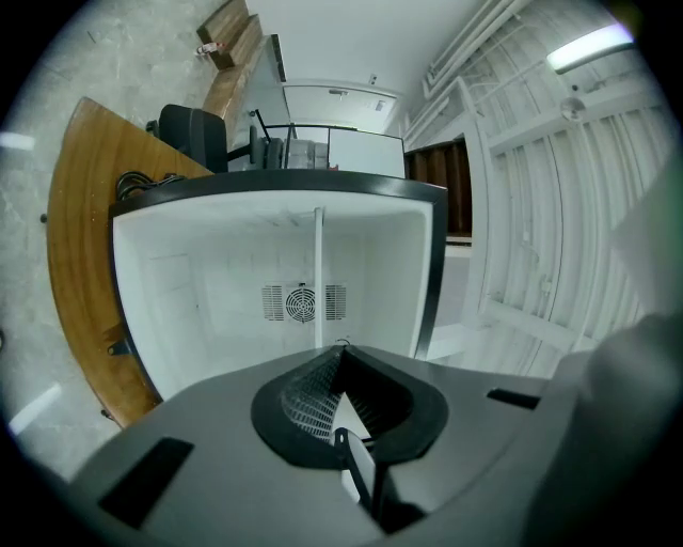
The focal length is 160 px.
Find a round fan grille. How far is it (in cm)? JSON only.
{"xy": [301, 303], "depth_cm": 34.5}
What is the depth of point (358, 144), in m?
1.43
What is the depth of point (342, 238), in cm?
33.3
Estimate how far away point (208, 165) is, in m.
0.61
